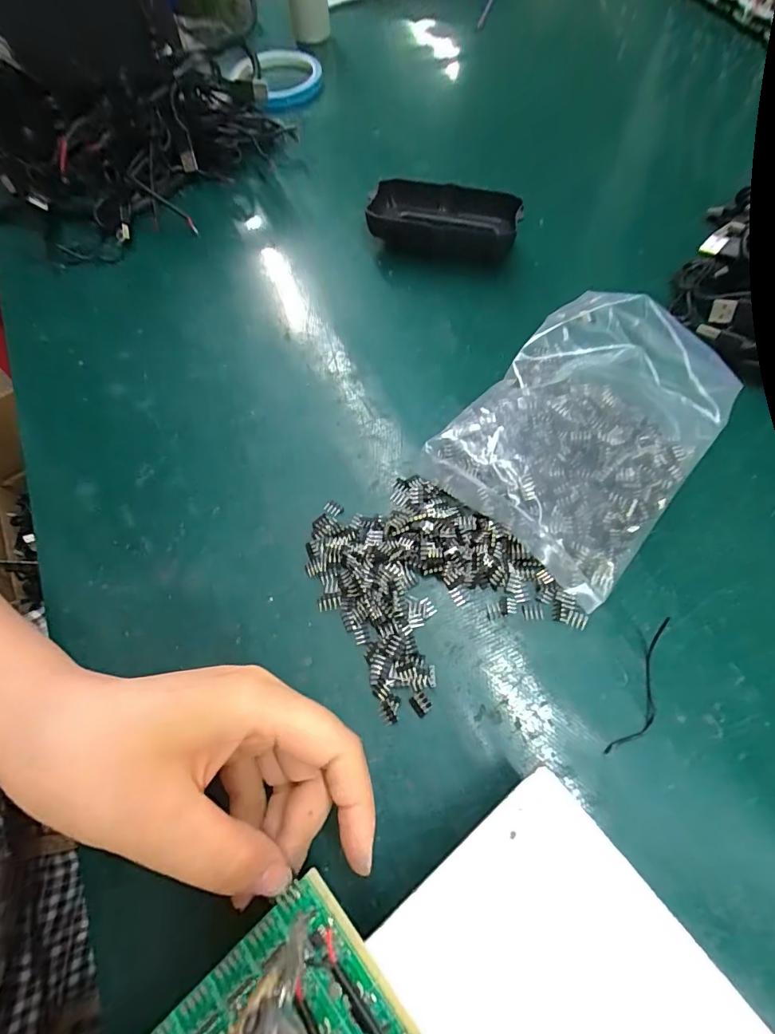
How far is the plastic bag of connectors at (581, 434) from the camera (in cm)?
26.0
